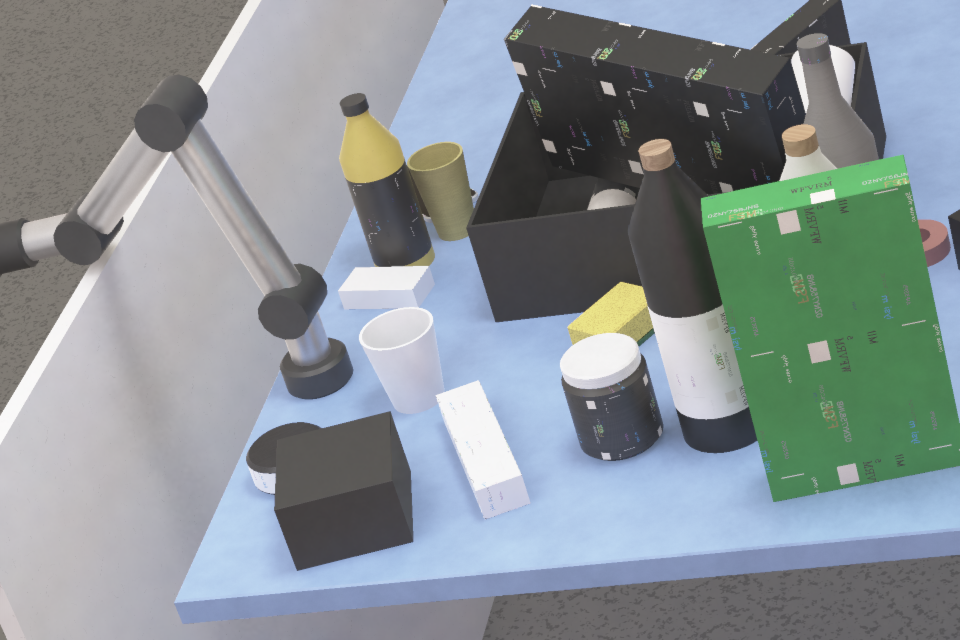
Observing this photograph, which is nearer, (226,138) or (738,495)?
(738,495)

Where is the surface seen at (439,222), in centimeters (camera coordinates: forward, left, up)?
(292.8, 4.6, 11.1)

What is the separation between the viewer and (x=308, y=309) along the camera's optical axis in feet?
8.76

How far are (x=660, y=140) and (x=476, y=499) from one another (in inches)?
15.87

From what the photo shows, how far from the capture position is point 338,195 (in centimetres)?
350.7

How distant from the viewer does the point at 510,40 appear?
2706 millimetres

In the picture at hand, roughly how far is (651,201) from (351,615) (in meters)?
1.20

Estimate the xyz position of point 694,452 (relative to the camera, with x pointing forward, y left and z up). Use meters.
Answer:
(2.452, -0.205, -0.126)

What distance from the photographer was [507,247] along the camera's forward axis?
270.2 centimetres

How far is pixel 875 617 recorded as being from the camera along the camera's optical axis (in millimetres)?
3670

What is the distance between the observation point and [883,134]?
2.86 meters

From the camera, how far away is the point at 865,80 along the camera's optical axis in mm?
2781

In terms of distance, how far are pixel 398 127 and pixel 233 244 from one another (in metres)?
0.62

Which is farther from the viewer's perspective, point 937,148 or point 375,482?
point 937,148

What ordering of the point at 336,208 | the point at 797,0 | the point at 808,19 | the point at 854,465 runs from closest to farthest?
1. the point at 854,465
2. the point at 808,19
3. the point at 797,0
4. the point at 336,208

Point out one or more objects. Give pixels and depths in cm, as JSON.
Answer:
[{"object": "block", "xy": [386, 287], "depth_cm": 283.5}]

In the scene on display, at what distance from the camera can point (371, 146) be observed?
282.2 cm

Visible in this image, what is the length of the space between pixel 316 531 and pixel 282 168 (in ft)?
3.20
